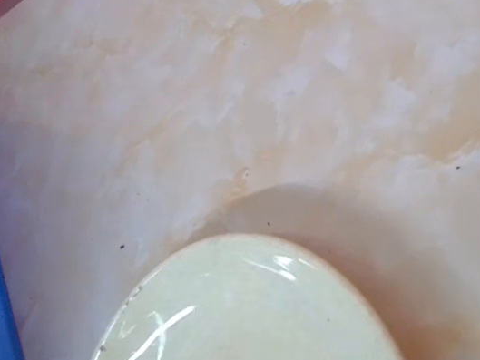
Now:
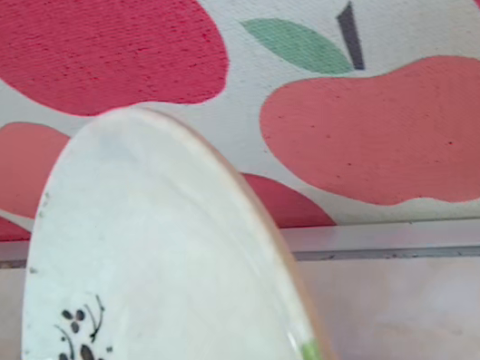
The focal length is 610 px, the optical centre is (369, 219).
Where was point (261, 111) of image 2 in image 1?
out of view
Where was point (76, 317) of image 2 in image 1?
moved
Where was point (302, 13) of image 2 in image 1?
out of view
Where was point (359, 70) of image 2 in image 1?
out of view
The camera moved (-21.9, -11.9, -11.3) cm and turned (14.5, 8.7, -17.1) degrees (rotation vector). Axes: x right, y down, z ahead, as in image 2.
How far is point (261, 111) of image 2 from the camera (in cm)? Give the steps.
Match in image 1: out of view, so can't triangulate
Depth by eye ≈ 41.8 cm
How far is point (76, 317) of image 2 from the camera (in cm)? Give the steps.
Match in image 1: it moved, so can't triangulate
Depth by eye ≈ 17.3 cm
